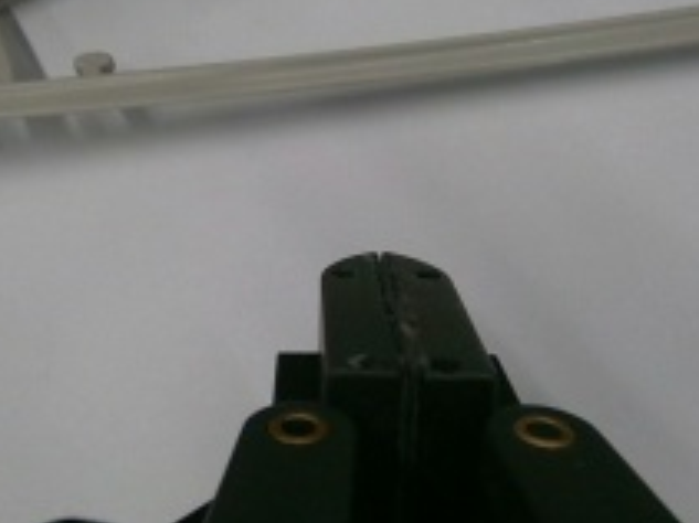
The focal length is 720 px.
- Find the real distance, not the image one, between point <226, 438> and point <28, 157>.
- Around 10 centimetres, point to point.
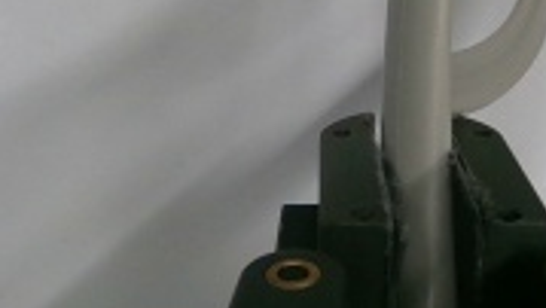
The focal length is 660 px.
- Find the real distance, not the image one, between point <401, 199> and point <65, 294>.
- Around 8 centimetres, point to point.
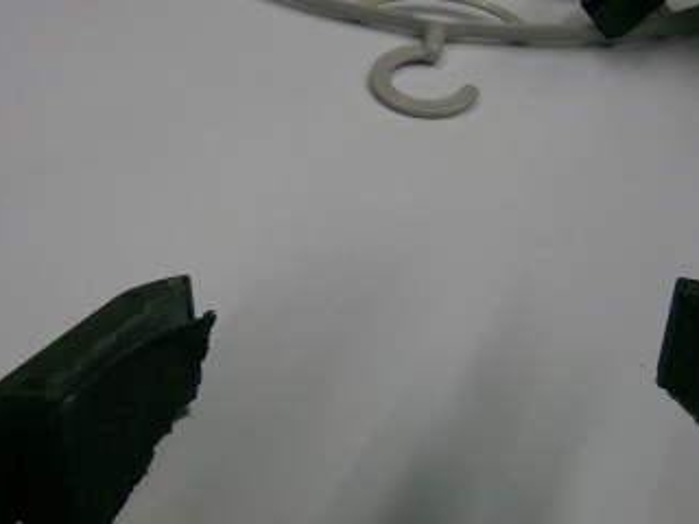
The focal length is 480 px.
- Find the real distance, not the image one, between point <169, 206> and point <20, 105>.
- Around 12 centimetres, point to point.
